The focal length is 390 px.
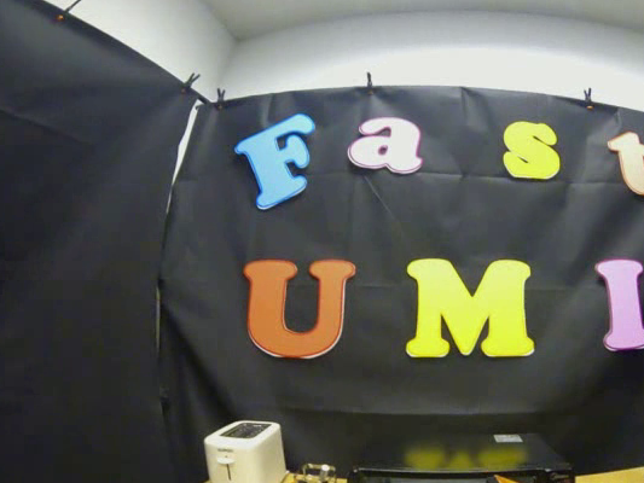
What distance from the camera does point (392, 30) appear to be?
1.383 meters

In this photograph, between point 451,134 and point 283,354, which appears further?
point 451,134

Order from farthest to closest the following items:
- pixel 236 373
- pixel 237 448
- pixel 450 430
1. pixel 236 373
2. pixel 450 430
3. pixel 237 448

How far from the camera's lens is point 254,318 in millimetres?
977

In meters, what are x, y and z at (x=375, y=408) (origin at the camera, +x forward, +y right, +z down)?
(0.818, 0.114, 0.443)

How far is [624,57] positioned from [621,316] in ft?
4.532

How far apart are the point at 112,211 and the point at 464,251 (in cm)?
93.3

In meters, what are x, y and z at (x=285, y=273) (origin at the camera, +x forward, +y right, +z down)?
(1.007, -0.096, 0.092)

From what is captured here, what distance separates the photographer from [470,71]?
1.221m

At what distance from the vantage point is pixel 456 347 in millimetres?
839

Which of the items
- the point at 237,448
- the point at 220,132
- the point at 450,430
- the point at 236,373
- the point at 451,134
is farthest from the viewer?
the point at 220,132

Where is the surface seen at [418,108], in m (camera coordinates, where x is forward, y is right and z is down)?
(1.145, 0.279, -0.496)

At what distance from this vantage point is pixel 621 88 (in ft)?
3.550

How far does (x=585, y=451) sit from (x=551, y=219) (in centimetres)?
72.5

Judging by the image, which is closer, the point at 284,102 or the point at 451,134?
the point at 451,134

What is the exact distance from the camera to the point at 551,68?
1172 millimetres

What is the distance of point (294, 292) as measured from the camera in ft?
3.225

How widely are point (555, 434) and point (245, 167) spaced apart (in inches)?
48.17

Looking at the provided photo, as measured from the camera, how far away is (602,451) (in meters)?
0.633

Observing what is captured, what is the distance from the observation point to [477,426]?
0.739 m

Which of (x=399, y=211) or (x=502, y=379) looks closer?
(x=502, y=379)

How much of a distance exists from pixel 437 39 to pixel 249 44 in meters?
0.809

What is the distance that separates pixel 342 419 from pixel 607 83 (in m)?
1.640
